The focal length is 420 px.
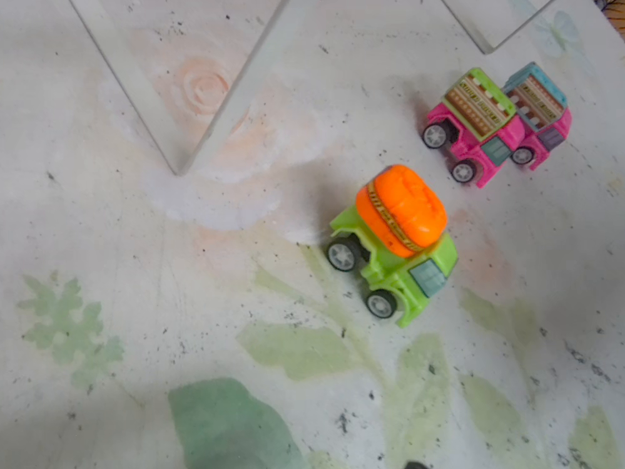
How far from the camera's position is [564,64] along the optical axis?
1.449 ft

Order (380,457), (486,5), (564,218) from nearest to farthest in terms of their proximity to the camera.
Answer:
(380,457), (564,218), (486,5)

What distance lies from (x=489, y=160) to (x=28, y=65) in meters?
0.220

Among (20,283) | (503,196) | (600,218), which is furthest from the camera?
(600,218)

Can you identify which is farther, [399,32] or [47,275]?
[399,32]

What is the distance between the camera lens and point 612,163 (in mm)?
399

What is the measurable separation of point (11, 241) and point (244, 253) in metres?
0.079

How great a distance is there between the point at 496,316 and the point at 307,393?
0.388 feet

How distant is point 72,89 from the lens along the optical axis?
0.137 meters

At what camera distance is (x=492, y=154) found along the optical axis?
0.816ft

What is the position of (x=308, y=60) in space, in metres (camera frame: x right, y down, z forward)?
(-0.005, -0.084, 0.229)

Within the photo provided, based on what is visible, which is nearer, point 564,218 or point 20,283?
point 20,283

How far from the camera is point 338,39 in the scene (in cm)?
25.4

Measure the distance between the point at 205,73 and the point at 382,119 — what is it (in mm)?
103

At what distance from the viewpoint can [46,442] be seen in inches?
3.60

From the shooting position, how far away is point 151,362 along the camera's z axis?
117mm

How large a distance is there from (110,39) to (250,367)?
131mm

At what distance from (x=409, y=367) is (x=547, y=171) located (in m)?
0.204

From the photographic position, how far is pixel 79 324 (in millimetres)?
108

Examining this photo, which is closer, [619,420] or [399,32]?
[619,420]

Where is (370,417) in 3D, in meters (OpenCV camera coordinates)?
(0.018, 0.061, 0.158)

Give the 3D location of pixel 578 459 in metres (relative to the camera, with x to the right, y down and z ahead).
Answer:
(0.109, 0.092, 0.218)

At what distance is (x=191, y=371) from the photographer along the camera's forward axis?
0.124 meters
